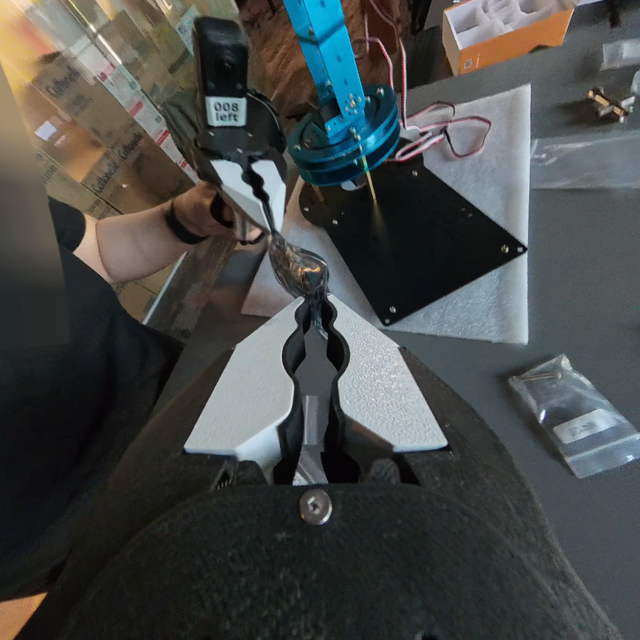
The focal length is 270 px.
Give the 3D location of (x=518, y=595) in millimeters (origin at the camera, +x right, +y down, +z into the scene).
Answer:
(30, 41, 40)

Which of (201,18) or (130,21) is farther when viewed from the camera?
(130,21)

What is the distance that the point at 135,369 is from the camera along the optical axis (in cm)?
32.7

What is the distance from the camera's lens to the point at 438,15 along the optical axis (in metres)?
1.184

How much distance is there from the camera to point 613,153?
22.9 cm

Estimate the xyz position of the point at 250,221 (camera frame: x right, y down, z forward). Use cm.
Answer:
(-6.0, -8.5, 23.2)

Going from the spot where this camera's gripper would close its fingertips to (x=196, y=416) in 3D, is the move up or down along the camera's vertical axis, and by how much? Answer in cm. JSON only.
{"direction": "down", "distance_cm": 3.9}

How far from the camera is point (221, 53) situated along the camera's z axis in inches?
8.93

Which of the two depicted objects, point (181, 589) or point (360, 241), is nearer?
point (181, 589)

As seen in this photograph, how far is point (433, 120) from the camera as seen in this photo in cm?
34.2

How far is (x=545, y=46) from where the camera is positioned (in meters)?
0.775

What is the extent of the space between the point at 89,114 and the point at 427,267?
2.716 m

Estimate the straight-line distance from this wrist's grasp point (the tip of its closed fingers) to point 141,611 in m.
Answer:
0.129

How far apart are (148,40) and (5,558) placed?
3.258m

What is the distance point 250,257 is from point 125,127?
2579 millimetres

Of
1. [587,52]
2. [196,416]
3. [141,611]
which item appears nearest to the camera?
[141,611]

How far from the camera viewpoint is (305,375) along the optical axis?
254mm

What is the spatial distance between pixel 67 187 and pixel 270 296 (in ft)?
7.759

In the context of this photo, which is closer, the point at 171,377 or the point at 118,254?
the point at 171,377

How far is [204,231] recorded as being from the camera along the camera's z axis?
0.350 m

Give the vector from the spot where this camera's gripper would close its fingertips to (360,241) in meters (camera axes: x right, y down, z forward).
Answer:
(0.045, -0.071, 0.136)

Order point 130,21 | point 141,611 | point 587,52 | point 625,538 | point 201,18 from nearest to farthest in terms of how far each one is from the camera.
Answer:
1. point 141,611
2. point 625,538
3. point 201,18
4. point 587,52
5. point 130,21

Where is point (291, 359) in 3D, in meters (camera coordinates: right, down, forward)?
(-0.011, 0.015, 0.098)

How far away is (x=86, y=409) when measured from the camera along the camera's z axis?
272 mm

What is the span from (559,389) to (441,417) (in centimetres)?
16.0

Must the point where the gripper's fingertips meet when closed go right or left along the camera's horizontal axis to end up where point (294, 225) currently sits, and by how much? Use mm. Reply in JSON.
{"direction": "left", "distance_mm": 33}

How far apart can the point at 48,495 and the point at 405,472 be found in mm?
346
